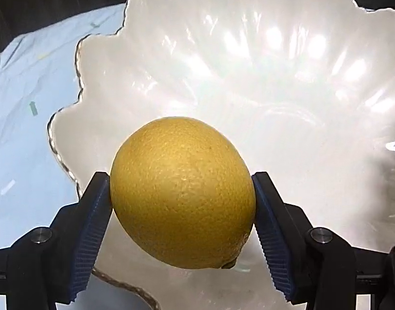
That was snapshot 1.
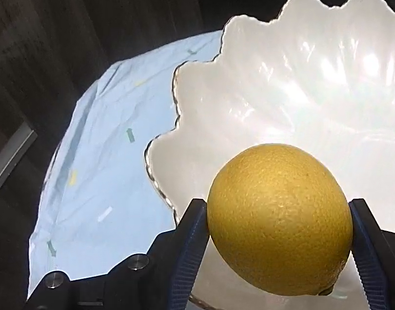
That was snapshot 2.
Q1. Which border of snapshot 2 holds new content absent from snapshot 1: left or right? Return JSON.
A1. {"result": "left"}

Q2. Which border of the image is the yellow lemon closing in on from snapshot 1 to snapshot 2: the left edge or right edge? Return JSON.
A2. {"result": "right edge"}

